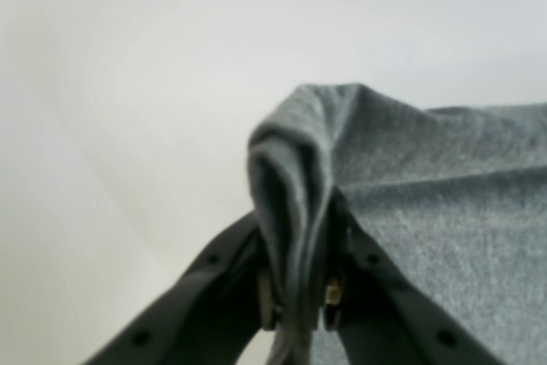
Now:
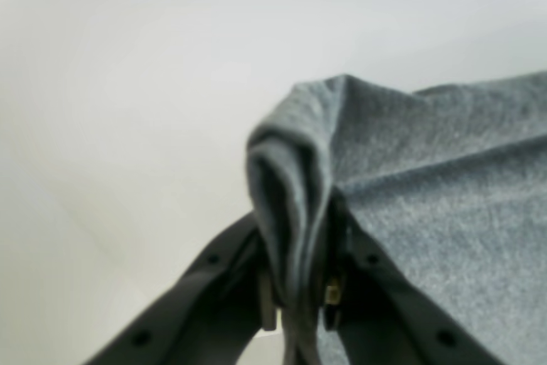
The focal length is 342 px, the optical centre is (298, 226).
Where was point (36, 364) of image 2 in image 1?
[59, 324]
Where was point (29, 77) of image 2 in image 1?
[81, 51]
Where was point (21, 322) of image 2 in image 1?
[49, 282]
